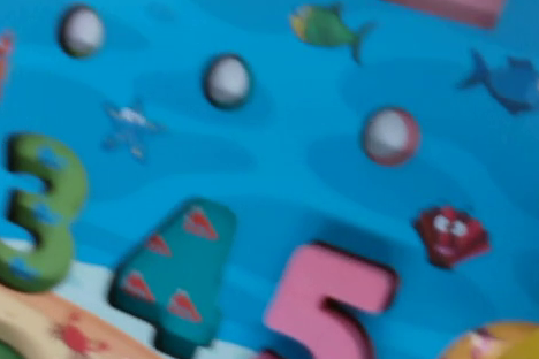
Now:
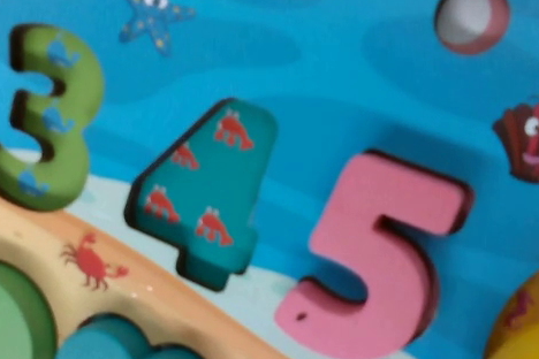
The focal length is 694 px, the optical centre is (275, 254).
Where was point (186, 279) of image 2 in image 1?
[160, 351]
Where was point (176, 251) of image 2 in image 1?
[152, 327]
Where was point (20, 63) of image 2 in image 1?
[13, 165]
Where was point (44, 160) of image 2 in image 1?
[34, 249]
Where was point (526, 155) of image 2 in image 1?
[439, 247]
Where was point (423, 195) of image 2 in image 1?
[358, 279]
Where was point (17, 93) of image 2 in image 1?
[10, 191]
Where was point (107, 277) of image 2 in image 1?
[90, 351]
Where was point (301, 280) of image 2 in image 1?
[259, 351]
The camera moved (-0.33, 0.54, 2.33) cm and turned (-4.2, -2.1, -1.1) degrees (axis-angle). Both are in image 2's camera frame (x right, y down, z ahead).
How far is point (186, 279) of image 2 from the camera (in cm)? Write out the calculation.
In image 1: (160, 351)
Lens distortion: small
Corrected for the turn = (160, 351) rotated by (4.2, 2.1, 1.1) degrees = (185, 297)
Disparity in y = 297 - 279 = 18 px
Pixels from centre = 297 - 254 = 43 px
Depth = (focal length · move down - pixels from centre · move ahead) / disparity = (694 · 0.54 - 43 · 2.33) / 18 = (374.76 - 100.19) / 18 = 274.57 / 18 = 15.3 cm
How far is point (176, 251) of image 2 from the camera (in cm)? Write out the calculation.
In image 1: (152, 327)
Lens distortion: small
Corrected for the turn = (152, 327) rotated by (4.2, 2.1, 1.1) degrees = (178, 273)
Disparity in y = 273 - 251 = 22 px
Pixels from centre = 273 - 254 = 19 px
Depth = (focal length · move down - pixels from centre · move ahead) / disparity = (694 · 0.54 - 19 · 2.33) / 22 = (374.76 - 44.27) / 22 = 330.49 / 22 = 15.0 cm
